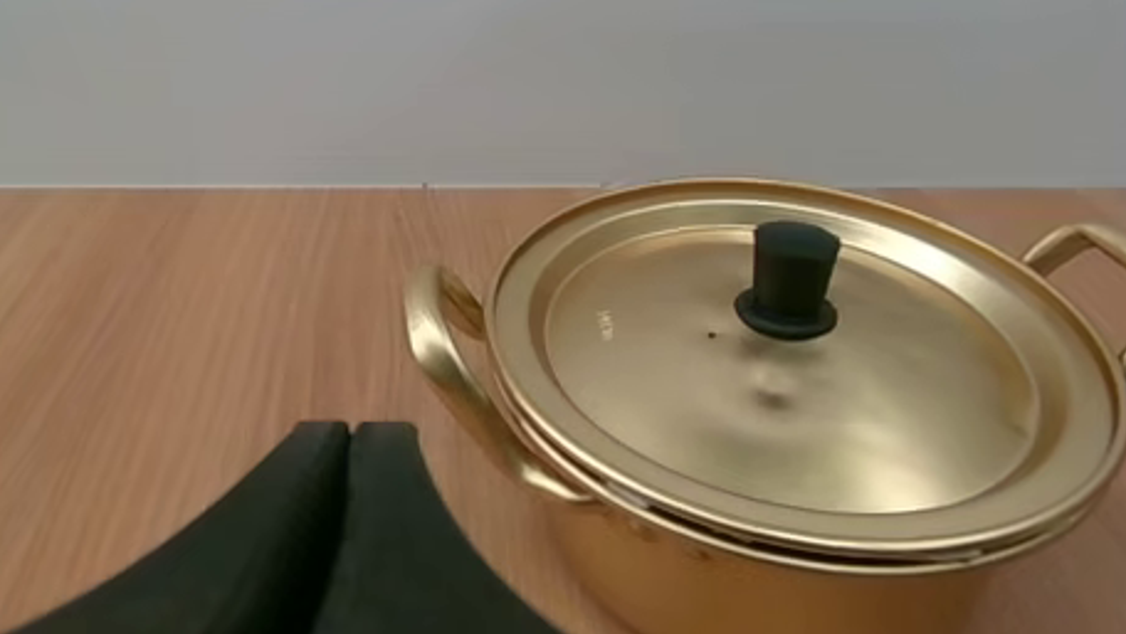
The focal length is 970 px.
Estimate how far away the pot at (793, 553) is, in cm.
22.3
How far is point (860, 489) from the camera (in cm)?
21.8
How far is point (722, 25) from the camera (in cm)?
46.7
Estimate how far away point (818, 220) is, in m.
0.327
